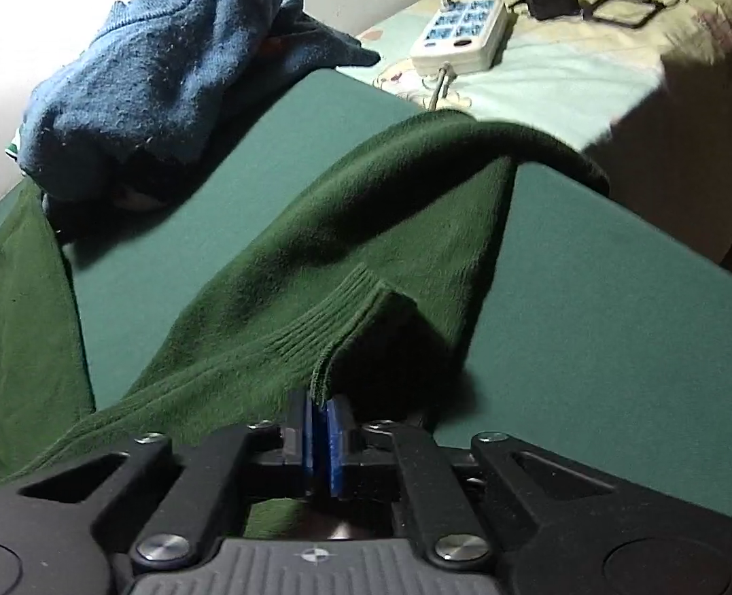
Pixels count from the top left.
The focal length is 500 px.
nearest to cam (the blue sweater at x=185, y=60|point x=143, y=380) - point x=143, y=380
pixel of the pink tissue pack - no pink tissue pack in view
sleeve in frame - true
lens-to-power strip distance - 0.560m
lens-to-point x=620, y=170 distance - 0.449m
